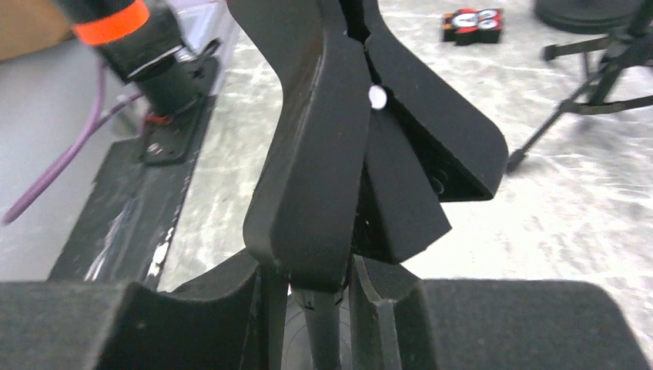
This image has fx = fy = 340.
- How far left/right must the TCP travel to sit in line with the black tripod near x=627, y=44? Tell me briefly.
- It comes to 0.223m to the right.
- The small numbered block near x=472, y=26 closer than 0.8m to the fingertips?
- Yes.
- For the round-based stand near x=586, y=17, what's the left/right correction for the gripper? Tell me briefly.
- About 0.296m to the right, I think.
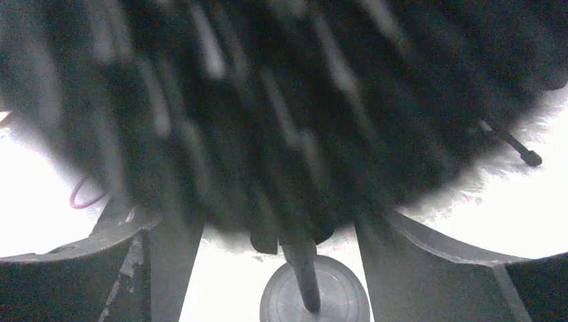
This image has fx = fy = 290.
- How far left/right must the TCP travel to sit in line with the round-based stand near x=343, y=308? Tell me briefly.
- It comes to 0.061m to the right.
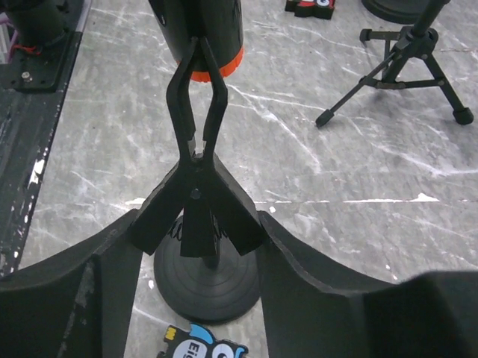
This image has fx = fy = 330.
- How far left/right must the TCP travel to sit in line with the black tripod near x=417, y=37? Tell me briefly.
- It comes to 0.216m to the right.
